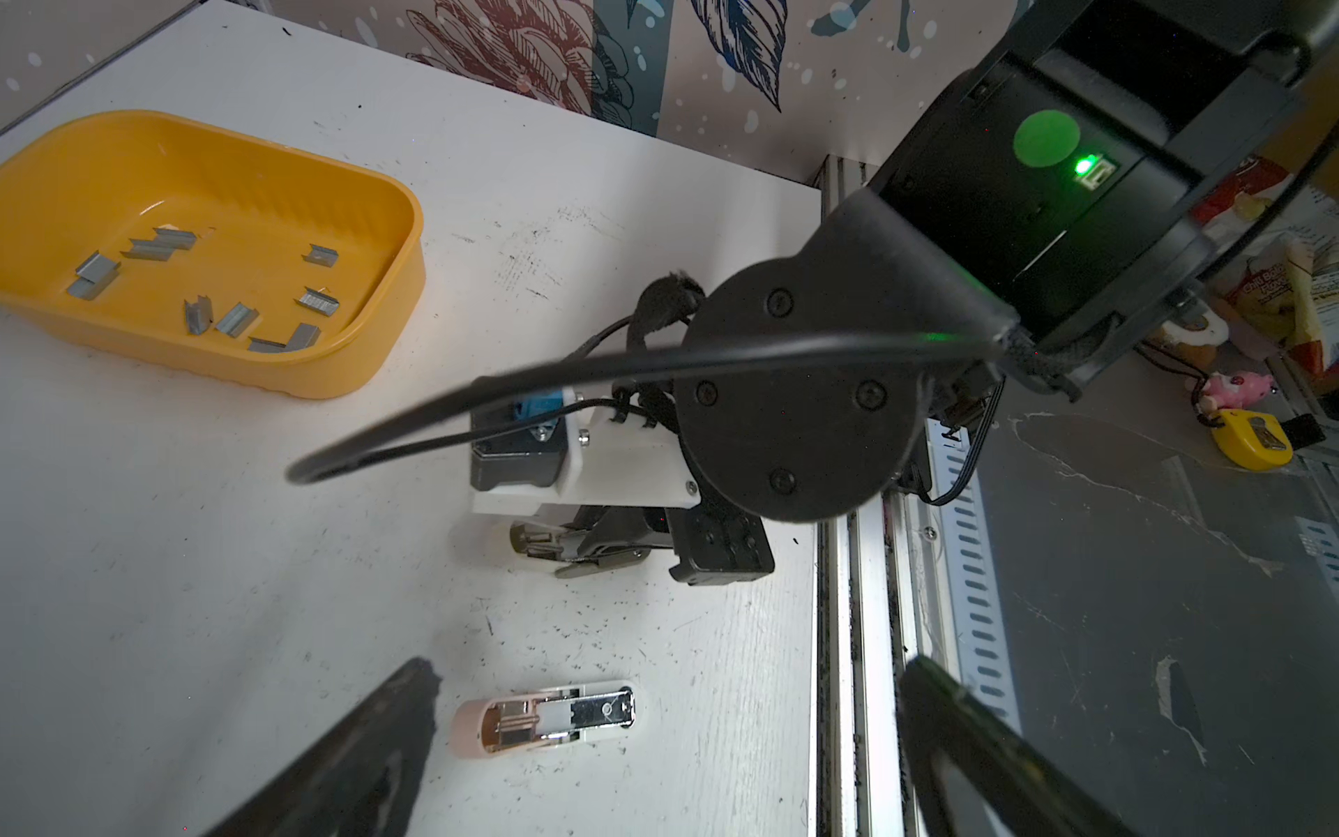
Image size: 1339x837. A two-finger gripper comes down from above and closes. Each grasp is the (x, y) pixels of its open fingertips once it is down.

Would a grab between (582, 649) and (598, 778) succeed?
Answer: Yes

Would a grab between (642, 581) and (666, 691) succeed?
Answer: No

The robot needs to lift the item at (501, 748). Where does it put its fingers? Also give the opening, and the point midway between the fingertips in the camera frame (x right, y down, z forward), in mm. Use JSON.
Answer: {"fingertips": [[476, 658], [520, 800]], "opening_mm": 63, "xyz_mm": [-83, 145, 230]}

